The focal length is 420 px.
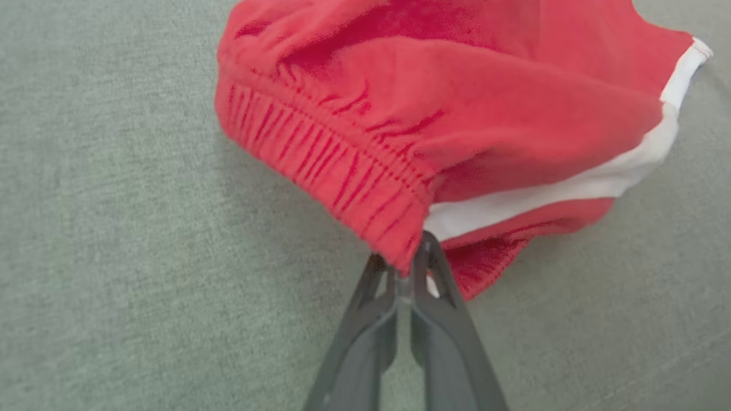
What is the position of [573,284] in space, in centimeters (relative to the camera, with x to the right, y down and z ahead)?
(8.9, 3.4, 16.8)

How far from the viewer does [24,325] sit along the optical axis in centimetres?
13.1

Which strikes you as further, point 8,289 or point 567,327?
point 567,327

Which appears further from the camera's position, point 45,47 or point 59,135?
point 45,47

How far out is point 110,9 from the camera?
0.746 ft

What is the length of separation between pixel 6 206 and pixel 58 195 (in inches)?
0.67

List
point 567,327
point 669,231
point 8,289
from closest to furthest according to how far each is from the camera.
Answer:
point 8,289
point 567,327
point 669,231

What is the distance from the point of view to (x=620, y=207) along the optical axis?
18.7 cm

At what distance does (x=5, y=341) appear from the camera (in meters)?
0.128

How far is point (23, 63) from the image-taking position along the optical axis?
19.5 centimetres

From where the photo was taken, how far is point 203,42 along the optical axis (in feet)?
0.703

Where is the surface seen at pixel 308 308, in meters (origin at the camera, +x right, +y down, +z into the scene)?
(-0.020, 0.035, 0.143)

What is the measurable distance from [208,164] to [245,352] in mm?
76

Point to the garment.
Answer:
[450, 61]

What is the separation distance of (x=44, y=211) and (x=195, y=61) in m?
0.093

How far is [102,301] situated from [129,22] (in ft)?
0.500

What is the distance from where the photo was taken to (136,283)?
141 mm

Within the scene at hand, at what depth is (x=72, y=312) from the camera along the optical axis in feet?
0.441
